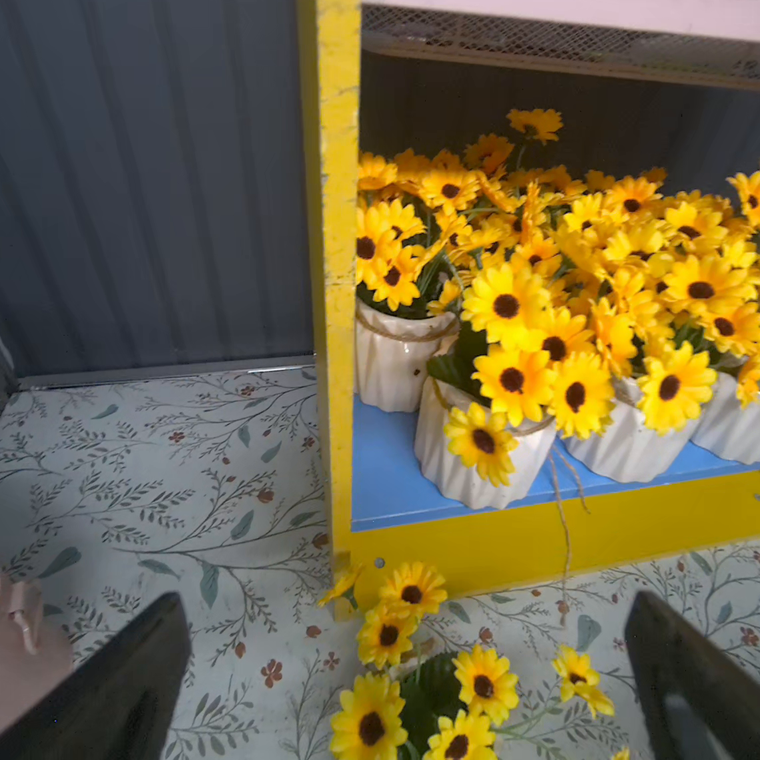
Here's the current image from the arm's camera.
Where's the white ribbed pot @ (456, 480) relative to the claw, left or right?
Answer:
right
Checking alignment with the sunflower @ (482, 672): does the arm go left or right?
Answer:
right
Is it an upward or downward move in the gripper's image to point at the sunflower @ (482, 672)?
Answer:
down
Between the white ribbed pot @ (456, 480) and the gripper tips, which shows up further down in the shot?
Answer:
the gripper tips
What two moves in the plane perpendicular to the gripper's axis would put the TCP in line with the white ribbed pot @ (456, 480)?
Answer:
right: 3.3 cm / down: 10.7 cm
